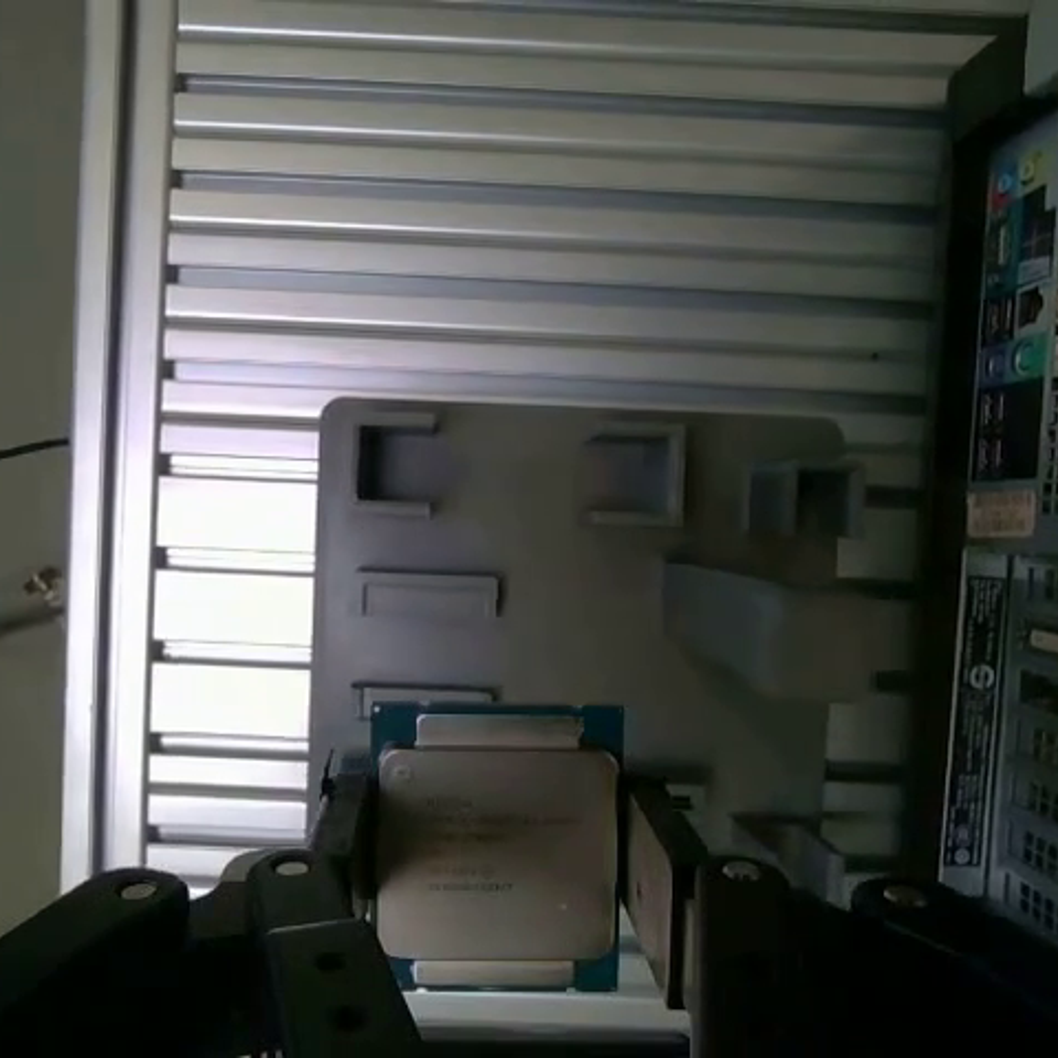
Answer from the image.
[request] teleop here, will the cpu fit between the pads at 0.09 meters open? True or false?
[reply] true
